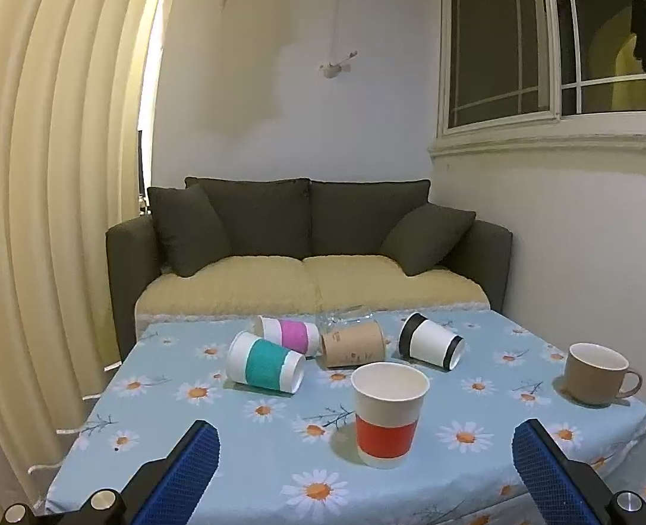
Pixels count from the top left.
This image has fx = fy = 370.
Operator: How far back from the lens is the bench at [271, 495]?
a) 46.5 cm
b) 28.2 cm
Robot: b
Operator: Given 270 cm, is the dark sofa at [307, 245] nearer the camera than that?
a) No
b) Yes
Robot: b
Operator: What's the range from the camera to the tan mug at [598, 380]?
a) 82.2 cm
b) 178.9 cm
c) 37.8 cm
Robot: c
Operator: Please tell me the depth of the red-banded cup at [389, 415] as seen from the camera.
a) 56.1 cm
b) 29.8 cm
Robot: b
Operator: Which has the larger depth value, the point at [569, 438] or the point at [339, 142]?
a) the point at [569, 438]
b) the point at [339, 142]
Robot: b
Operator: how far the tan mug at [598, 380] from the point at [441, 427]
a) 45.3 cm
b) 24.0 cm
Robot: b
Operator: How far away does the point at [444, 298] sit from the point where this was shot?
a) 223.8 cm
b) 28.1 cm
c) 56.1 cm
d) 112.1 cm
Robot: d
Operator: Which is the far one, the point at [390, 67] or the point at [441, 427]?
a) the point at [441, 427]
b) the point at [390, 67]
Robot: b
